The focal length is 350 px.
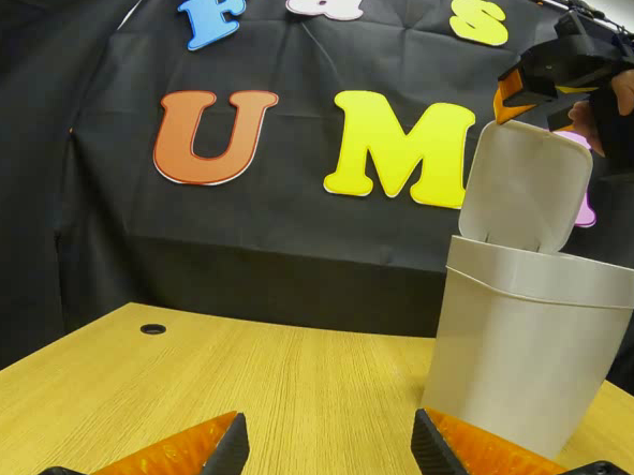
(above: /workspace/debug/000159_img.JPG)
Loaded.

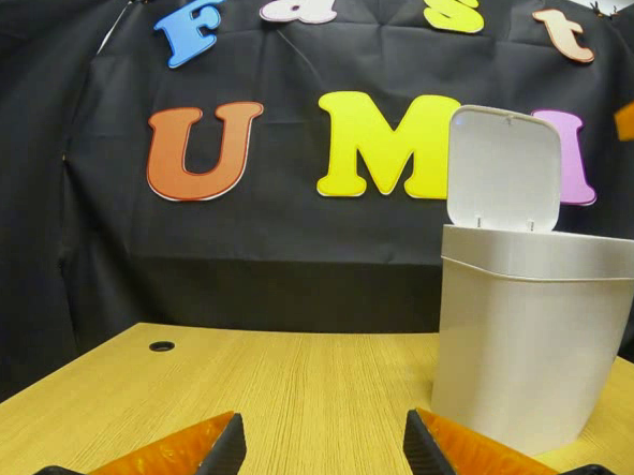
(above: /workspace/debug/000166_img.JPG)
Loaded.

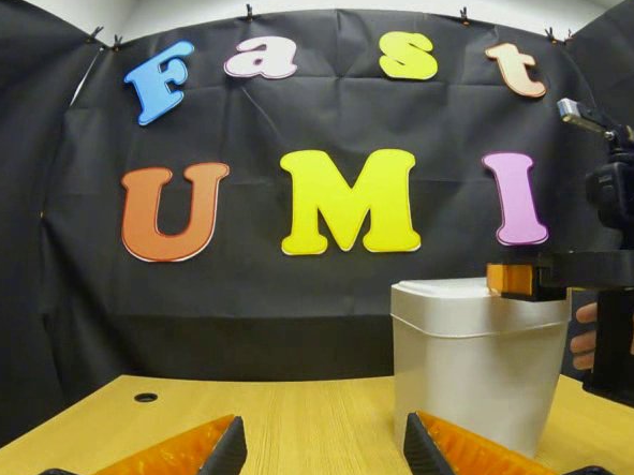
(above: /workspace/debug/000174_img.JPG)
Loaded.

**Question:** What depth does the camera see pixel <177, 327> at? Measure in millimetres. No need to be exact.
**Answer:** 724mm

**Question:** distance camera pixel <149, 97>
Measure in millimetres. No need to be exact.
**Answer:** 860mm

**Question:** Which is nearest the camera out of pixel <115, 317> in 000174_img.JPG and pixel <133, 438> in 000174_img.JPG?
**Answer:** pixel <133, 438> in 000174_img.JPG

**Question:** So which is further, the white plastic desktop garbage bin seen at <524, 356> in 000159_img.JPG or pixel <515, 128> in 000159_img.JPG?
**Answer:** pixel <515, 128> in 000159_img.JPG

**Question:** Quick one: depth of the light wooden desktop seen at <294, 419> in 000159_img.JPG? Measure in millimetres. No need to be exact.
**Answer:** 356mm

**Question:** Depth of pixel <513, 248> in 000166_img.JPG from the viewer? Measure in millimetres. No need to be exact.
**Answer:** 236mm

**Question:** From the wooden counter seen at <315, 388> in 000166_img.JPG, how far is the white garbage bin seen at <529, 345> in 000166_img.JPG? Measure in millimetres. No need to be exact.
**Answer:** 314mm

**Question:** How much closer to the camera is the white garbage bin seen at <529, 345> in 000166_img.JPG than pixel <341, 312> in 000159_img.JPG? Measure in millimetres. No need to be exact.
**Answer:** 482mm

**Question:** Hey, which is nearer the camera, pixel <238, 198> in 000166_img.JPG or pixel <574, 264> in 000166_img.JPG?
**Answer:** pixel <574, 264> in 000166_img.JPG

